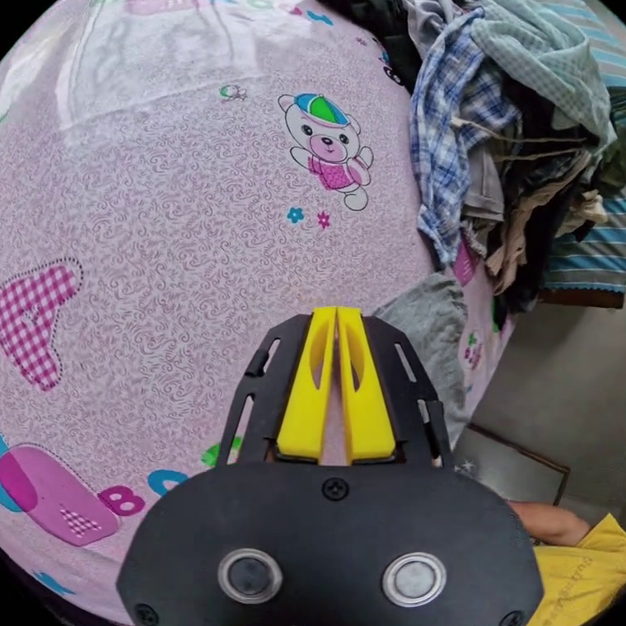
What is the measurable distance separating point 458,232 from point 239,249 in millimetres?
402

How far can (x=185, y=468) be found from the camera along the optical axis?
177 mm

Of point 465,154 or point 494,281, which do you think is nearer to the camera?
point 465,154

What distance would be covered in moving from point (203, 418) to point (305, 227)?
0.21m

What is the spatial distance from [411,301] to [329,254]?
0.15 metres

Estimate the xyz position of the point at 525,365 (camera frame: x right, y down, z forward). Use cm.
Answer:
(186.4, 46.1, 148.3)

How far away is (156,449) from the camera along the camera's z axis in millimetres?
164

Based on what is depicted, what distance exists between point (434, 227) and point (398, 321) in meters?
0.19

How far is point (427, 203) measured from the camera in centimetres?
33.1

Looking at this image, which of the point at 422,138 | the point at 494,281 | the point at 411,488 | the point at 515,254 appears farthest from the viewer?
the point at 494,281

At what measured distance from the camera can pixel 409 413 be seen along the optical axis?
69 millimetres

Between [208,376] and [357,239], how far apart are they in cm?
22.8

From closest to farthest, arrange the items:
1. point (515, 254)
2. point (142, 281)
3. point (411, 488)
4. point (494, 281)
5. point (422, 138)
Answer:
point (411, 488) < point (142, 281) < point (422, 138) < point (515, 254) < point (494, 281)

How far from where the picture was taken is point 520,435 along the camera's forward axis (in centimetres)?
160.5

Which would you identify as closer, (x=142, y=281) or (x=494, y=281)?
(x=142, y=281)

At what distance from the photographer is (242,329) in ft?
0.70

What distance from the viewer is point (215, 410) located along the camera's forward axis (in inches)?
7.68

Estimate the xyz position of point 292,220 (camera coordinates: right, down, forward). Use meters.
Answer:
(-0.021, -0.095, 0.227)

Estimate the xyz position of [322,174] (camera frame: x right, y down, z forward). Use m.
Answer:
(0.009, -0.161, 0.242)

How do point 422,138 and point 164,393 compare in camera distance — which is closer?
point 164,393

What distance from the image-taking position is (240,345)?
21.3 cm

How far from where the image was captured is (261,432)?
6.6cm

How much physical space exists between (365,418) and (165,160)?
239mm
